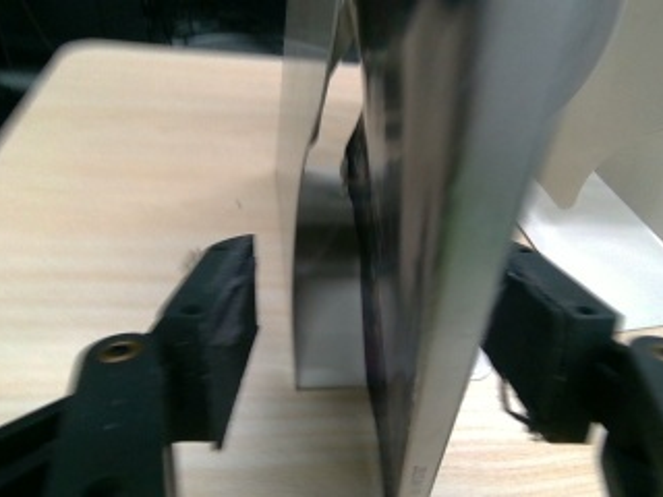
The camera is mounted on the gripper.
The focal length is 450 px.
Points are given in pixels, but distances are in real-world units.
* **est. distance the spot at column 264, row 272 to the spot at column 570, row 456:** 5.6 inches
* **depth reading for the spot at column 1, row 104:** 52.0 inches
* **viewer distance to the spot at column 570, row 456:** 6.6 inches
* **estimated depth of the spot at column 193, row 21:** 76.6 inches
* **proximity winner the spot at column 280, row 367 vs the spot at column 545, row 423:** the spot at column 545, row 423
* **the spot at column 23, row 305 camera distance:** 6.9 inches
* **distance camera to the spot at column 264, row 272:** 8.1 inches
